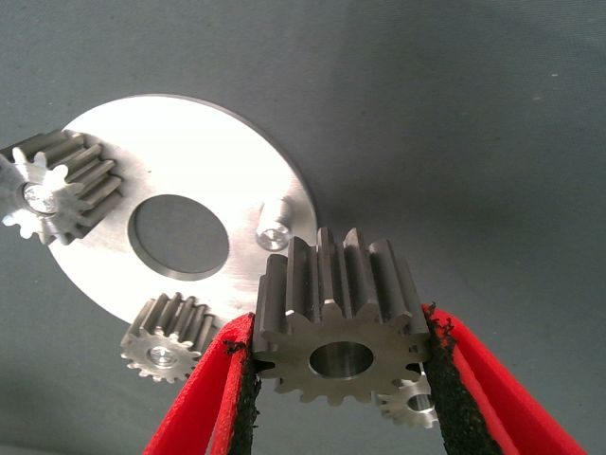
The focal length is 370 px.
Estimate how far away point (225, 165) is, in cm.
16.1
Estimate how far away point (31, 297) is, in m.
0.213
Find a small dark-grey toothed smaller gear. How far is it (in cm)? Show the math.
Pixel: (167, 336)
Edge pixels: (143, 376), (193, 296)
Size in the image = √((193 − 143)² + (376 − 296)²) = 94 px
Real size ≈ 4.8 cm
Depth = focal length × real size ÷ size in the image = 370 × 4.8 ÷ 94 = 18.9 cm
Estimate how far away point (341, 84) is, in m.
0.151
